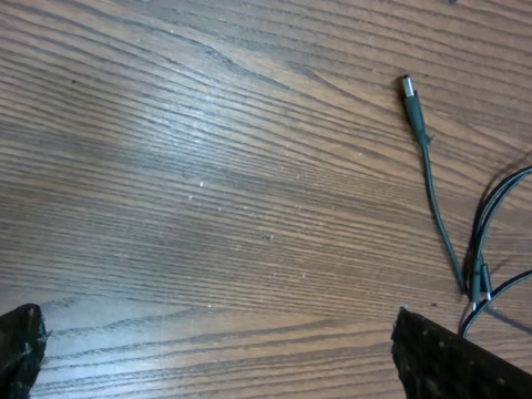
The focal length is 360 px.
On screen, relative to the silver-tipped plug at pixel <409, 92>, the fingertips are lower.
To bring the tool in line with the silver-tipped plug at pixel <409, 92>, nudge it right.
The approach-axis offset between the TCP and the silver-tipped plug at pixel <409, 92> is 18.0 centimetres.
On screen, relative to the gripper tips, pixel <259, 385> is lower.
